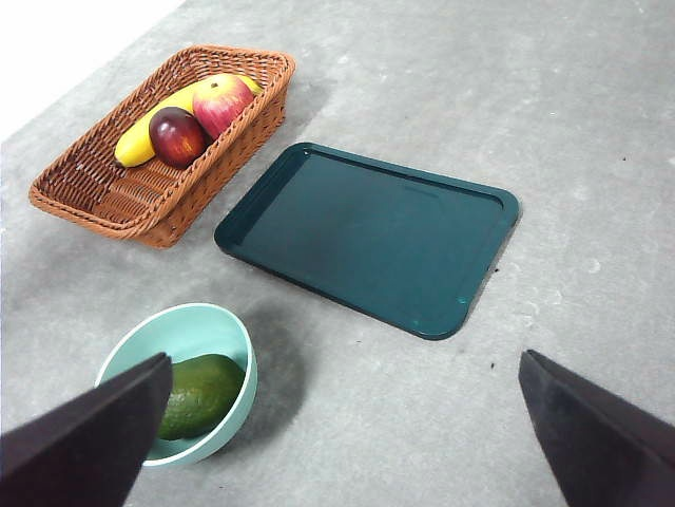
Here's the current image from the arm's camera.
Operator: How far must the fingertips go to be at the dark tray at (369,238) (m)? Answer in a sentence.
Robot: The gap between the jaw tips and the dark tray at (369,238) is about 0.324 meters.
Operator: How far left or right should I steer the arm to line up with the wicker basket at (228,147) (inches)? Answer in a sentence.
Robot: For the fingers to line up with the wicker basket at (228,147), the hand should shift 4.9 inches to the left.
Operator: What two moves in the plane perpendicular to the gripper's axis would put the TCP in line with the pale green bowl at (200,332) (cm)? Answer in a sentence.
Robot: The sideways and vertical offset from the gripper's axis to the pale green bowl at (200,332) is 11.9 centimeters to the left and 12.9 centimeters down.
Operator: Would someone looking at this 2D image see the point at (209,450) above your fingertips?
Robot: No.
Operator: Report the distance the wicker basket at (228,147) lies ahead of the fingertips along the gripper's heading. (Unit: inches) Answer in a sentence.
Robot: The along-axis distance from the fingertips to the wicker basket at (228,147) works out to 16.2 inches.
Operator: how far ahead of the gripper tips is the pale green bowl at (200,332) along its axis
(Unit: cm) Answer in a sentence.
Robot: The remaining forward travel before the fingers are even with the pale green bowl at (200,332) is 23.4 centimeters.
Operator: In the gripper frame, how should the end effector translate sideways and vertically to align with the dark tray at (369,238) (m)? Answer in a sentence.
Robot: The alignment correction needed for the dark tray at (369,238) in the gripper's frame is 0.022 meters to the right and 0.077 meters down.
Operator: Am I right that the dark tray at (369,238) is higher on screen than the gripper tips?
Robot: Yes.
